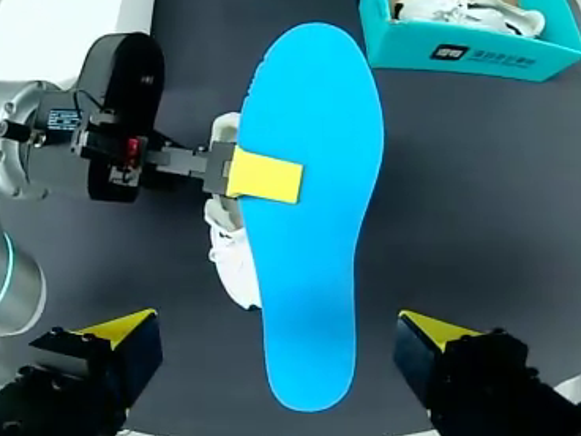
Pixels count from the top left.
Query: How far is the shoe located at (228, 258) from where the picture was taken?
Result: Approximately 452 mm
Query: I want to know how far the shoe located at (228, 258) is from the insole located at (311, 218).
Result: Approximately 286 mm
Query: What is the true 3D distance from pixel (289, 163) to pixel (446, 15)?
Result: Approximately 462 mm
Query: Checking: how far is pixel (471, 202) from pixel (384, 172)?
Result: Approximately 170 mm
